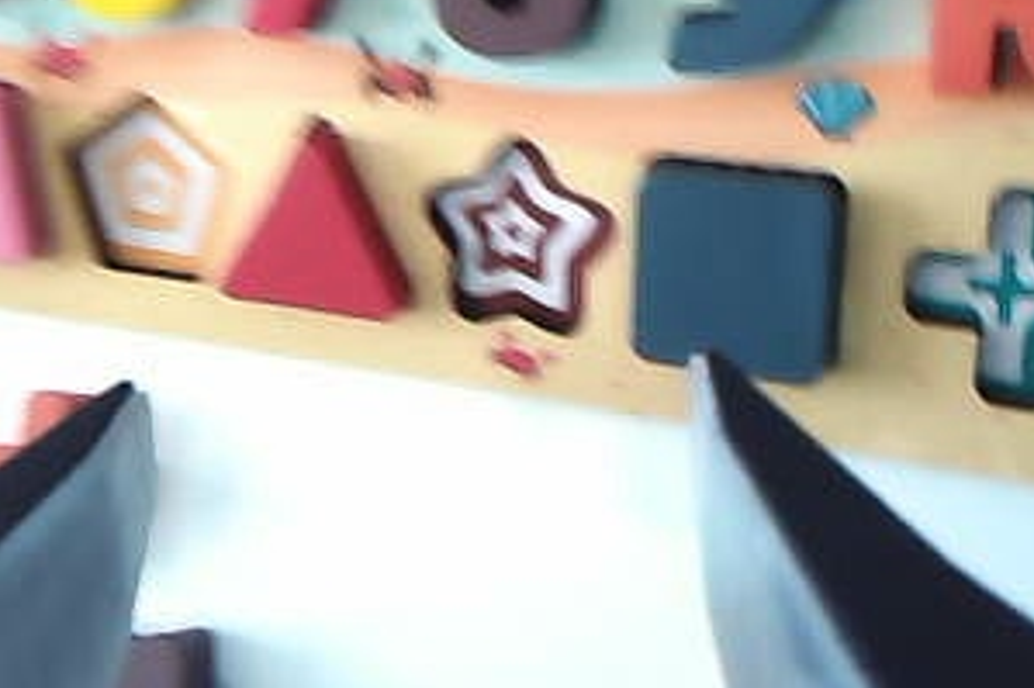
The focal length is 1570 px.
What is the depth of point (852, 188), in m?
0.249
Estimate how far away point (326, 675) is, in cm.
29.2
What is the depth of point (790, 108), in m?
0.249
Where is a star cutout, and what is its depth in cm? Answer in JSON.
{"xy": [527, 240], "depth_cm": 27.3}
